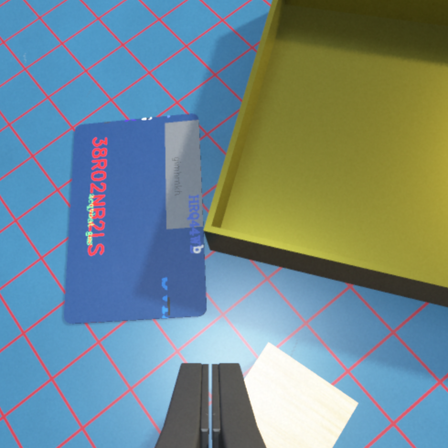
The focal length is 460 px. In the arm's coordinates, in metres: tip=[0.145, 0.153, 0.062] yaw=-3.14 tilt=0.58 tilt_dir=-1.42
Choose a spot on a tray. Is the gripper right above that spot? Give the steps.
Tray: at (351, 142)
Where the gripper would land: (223, 396)
Error right in the image ≈ 0.051 m
Error up in the image ≈ 0.095 m
Image right, in the arm's axes = (cos(yaw), sin(yaw)) = (cos(-3.14), sin(-3.14)) = (-1.000, -0.002)
Image up, in the arm's axes = (-sin(yaw), cos(yaw)) = (0.002, -1.000)
Move = error right × image right + error up × image up = 0.051 × (-1.000, -0.002) + 0.095 × (0.002, -1.000) = (-0.051, -0.095) m
Target = tip + move = (0.145, 0.153) + (-0.051, -0.095) = (0.094, 0.058) m
Distance to move = √((-0.051)² + (-0.095)²) = 0.108 m
Lined up (within 0.02 m)? 0.108 ≥ 0.02, so no
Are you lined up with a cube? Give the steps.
Cube: at (295, 416)
Where the gripper would land: (223, 396)
Error right in the image ≈ 0.022 m
Error up in the image ≈ -0.005 m
Image right, in the arm's axes = (cos(yaw), sin(yaw)) = (cos(-3.14), sin(-3.14)) = (-1.000, -0.002)
Image up, in the arm's axes = (-sin(yaw), cos(yaw)) = (0.002, -1.000)
Move = error right × image right + error up × image up = 0.022 × (-1.000, -0.002) + (-0.005) × (0.002, -1.000) = (-0.022, 0.005) m
Target = tip + move = (0.145, 0.153) + (-0.022, 0.005) = (0.123, 0.158) m
Distance to move = √((-0.022)² + 0.005²) = 0.023 m
Lined up (within 0.02 m)? 0.023 ≥ 0.02, so no
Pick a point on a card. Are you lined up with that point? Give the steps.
Card: at (136, 221)
Where the gripper would land: (223, 396)
Error right in the image ≈ -0.034 m
Error up in the image ≈ 0.066 m
Image right, in the arm's axes = (cos(yaw), sin(yaw)) = (cos(-3.14), sin(-3.14)) = (-1.000, -0.002)
Image up, in the arm's axes = (-sin(yaw), cos(yaw)) = (0.002, -1.000)
Move = error right × image right + error up × image up = -0.034 × (-1.000, -0.002) + 0.066 × (0.002, -1.000) = (0.034, -0.066) m
Target = tip + move = (0.145, 0.153) + (0.034, -0.066) = (0.179, 0.087) m
Distance to move = √(0.034² + (-0.066)²) = 0.074 m
Lined up (within 0.02 m)? 0.074 ≥ 0.02, so no
